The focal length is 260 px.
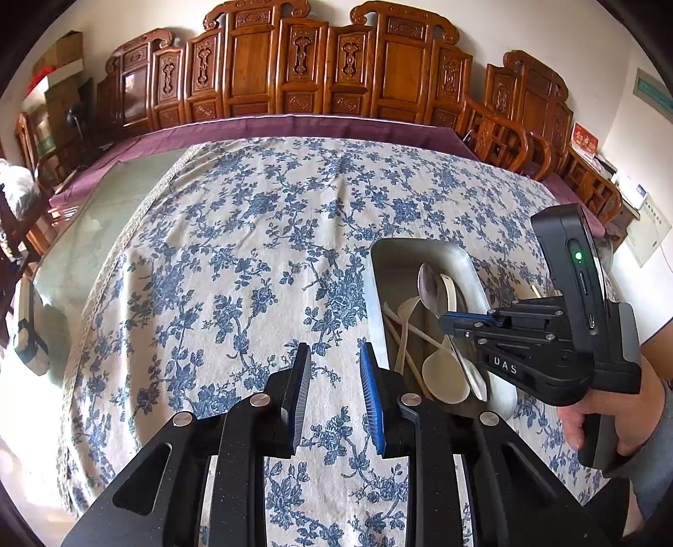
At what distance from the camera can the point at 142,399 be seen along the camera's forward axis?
0.192 metres

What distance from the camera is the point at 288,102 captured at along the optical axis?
97.0 cm

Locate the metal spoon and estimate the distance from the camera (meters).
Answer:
(427, 284), 0.238 meters

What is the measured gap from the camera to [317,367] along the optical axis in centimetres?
24.2

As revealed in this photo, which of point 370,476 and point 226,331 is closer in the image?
point 370,476

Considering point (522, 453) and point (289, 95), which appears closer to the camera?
point (522, 453)

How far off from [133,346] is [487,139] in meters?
1.220

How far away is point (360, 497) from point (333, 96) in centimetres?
131.4

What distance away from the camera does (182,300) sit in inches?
10.67

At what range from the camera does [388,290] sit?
0.299 m

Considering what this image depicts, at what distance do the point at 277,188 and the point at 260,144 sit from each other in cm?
20.7

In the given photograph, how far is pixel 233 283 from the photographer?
0.956 ft

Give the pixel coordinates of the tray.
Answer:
(376, 277)

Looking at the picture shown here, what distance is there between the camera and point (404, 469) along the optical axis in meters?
0.187

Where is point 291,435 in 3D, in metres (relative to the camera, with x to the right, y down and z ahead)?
(-0.013, 0.045, 0.068)

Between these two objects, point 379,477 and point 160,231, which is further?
point 160,231

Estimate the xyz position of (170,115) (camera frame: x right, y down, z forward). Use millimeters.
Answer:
(-865, -894, 921)

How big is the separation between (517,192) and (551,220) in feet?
1.964

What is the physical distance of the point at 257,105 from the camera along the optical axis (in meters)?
0.965
